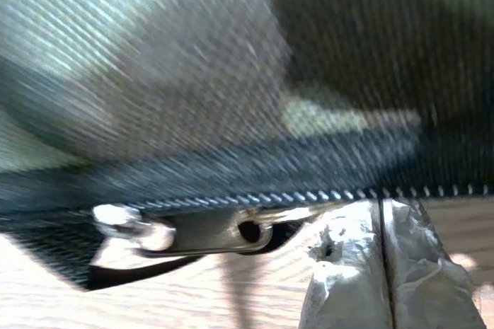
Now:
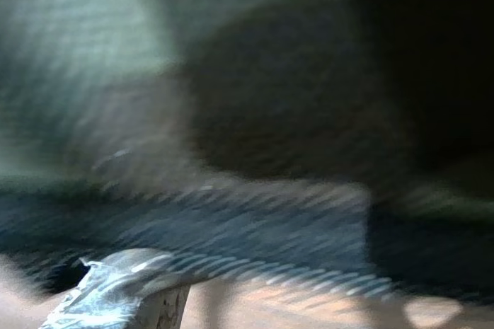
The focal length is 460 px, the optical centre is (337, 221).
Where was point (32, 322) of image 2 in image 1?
out of view
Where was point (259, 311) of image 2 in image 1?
[281, 292]
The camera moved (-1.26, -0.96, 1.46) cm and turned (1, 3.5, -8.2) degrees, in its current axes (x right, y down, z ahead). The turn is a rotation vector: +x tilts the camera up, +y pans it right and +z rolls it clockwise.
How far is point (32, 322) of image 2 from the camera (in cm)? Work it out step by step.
Match in image 1: out of view, so can't triangulate
Estimated depth: about 32.2 cm
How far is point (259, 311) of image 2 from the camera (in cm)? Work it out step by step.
Match in image 1: (281, 292)
Lens distortion: small
With the camera's turn undone = (281, 292) rotated by (-1, -3.5, 8.2) degrees = (242, 290)
Disparity in y = 290 - 311 = -21 px
Pixels from centre = 290 - 221 = 69 px
Depth = (focal length * move down - pixels from centre * move ahead) / disparity = (460 * (-0.96) - 69 * 1.46) / (-21) = (-441.6 - 100.74) / (-21) = -542.34 / (-21) = 25.8 cm
